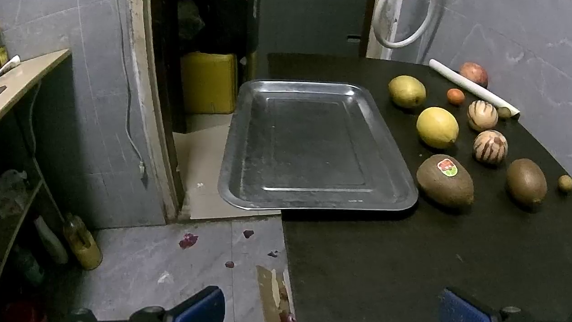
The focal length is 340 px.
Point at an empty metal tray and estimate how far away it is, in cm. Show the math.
Position in the image: (318, 145)
Edge pixels: (226, 144), (398, 148)
Apparent size = √((398 - 226)² + (148 - 144)²) = 172 px
Real size ≈ 20.8 cm
Distance from the camera = focal length · real size / apparent size = 340 · 20.8 / 172 = 41.1 cm
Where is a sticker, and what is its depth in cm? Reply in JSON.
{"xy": [447, 167], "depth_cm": 34.0}
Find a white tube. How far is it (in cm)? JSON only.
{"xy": [474, 88], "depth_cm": 63.3}
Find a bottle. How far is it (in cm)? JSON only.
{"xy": [82, 240], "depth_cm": 95.4}
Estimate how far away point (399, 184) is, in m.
0.369
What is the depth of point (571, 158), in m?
0.470
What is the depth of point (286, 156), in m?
0.391
